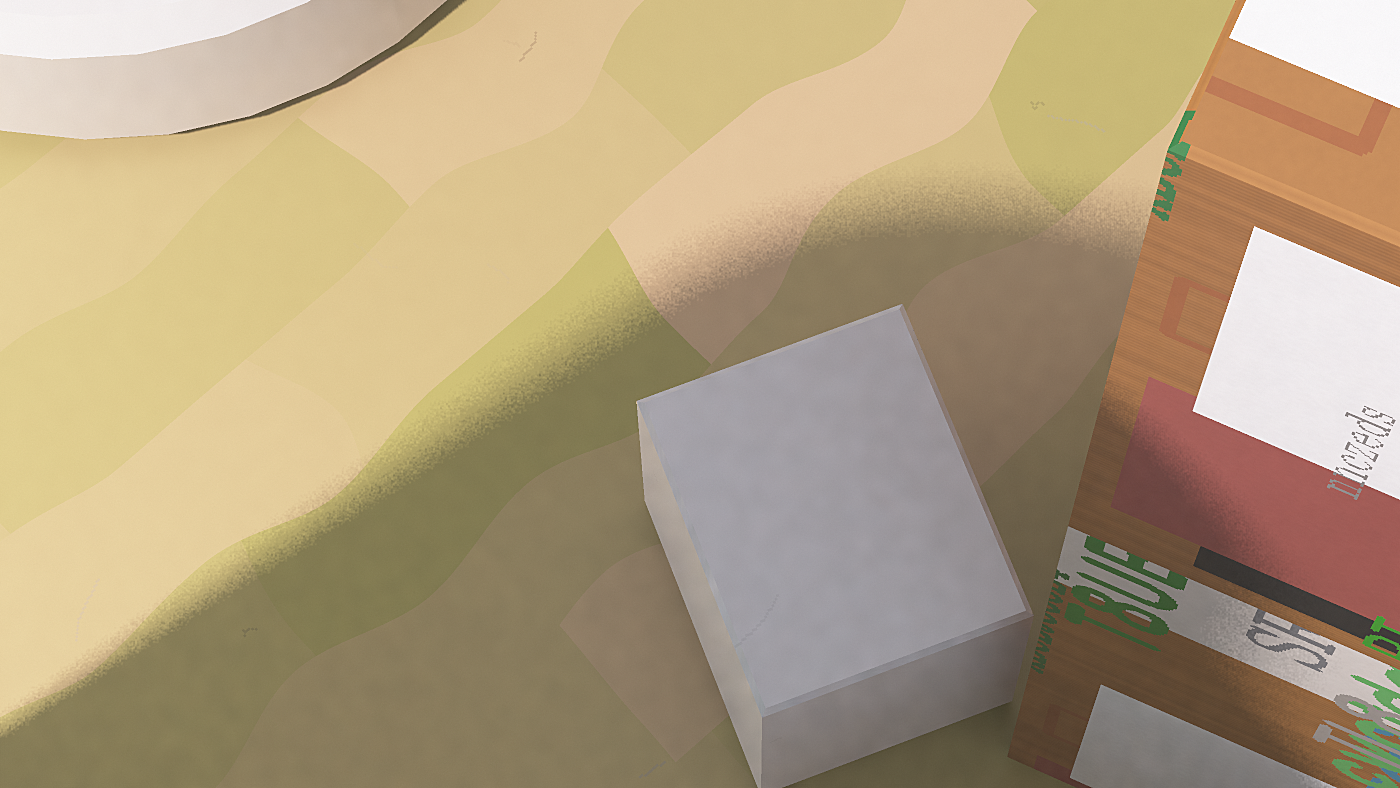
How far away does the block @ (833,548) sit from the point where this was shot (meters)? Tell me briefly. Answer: About 0.481 m.
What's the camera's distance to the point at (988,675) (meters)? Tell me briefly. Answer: Estimated at 0.500 m.
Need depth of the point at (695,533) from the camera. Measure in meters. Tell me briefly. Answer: 0.482 m from the camera.
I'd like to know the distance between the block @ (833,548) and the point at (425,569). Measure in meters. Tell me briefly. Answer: Best guess: 0.067 m.
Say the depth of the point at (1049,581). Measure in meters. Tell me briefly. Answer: Looks like 0.524 m.
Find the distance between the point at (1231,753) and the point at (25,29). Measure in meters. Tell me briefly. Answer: Estimated: 0.173 m.
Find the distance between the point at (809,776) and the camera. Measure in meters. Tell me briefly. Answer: 0.515 m, roughly.
